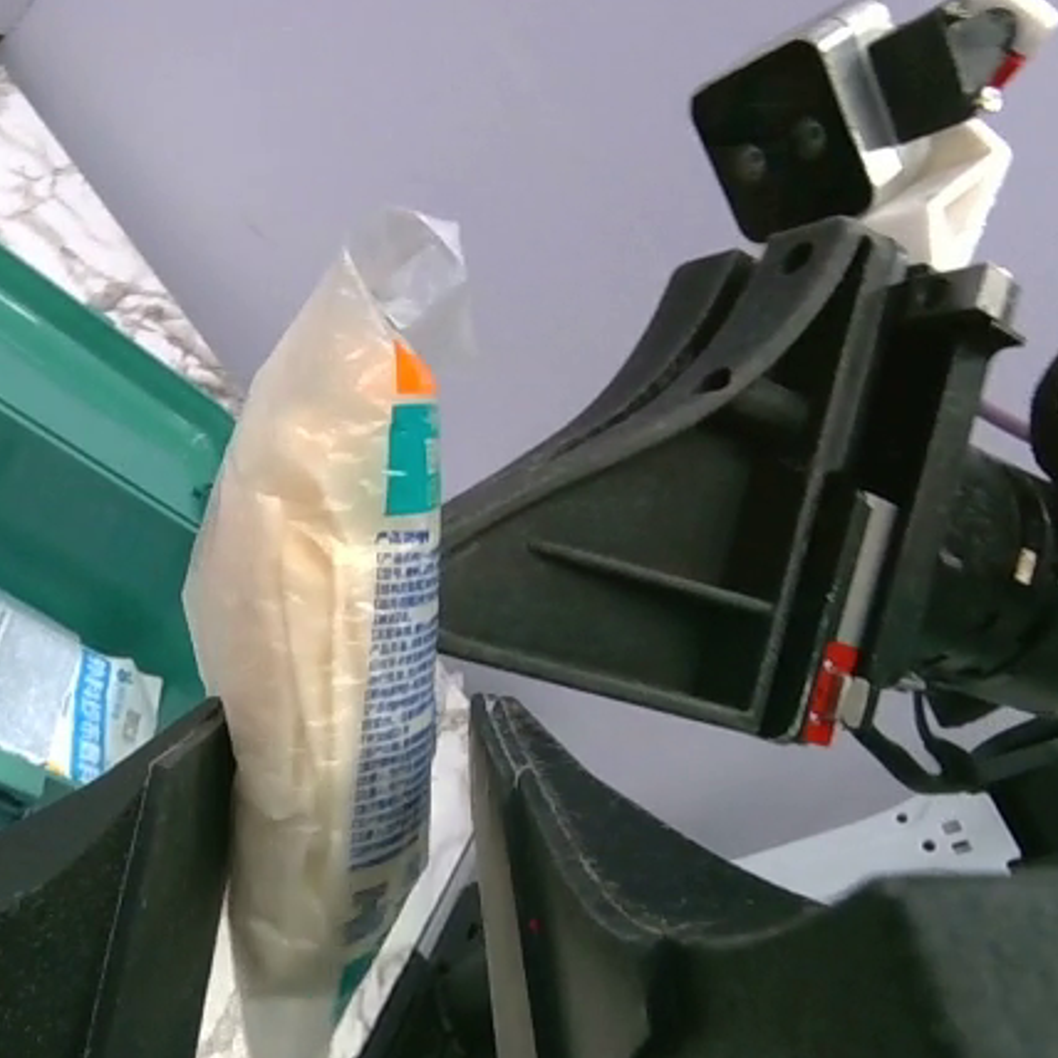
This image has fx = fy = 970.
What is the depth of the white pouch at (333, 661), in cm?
12.6
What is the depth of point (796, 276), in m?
0.19
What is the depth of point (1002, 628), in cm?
21.2
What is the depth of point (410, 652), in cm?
12.3
